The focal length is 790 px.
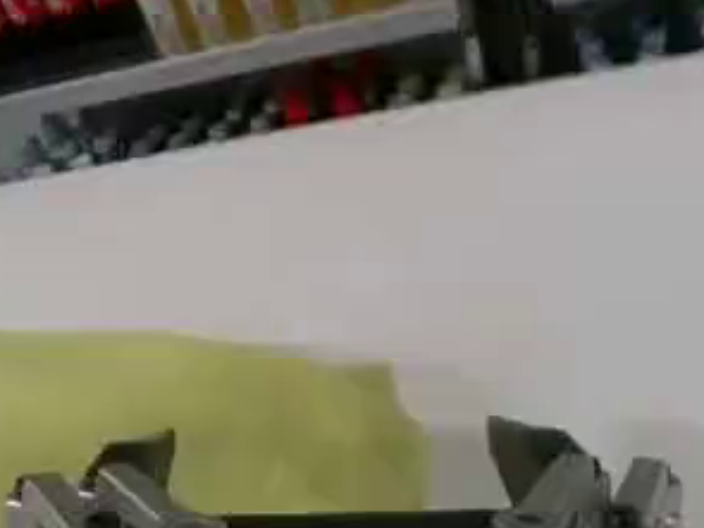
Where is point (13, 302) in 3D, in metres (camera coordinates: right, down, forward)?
(-0.202, 0.023, 0.460)

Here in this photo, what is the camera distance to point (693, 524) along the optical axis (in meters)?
0.229

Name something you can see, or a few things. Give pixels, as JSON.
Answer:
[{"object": "T-shirt", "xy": [118, 433]}]

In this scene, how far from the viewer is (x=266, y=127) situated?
1196 millimetres

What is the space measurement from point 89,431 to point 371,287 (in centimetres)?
14.1

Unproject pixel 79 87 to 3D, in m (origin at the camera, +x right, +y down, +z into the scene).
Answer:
(-0.396, -0.256, 1.134)

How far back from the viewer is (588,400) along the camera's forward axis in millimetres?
280

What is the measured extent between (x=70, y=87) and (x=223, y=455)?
0.969 metres

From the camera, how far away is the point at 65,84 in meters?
1.135

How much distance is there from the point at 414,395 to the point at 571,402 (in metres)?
0.059

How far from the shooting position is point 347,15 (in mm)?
1041

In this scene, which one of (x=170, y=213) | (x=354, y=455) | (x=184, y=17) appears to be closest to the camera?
(x=354, y=455)

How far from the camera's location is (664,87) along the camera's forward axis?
46.9 centimetres

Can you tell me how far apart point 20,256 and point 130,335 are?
16.9 centimetres

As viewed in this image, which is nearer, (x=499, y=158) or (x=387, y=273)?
(x=387, y=273)

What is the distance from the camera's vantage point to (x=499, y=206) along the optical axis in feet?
1.332

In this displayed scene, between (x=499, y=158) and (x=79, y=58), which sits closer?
(x=499, y=158)

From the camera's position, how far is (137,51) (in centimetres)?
113.4
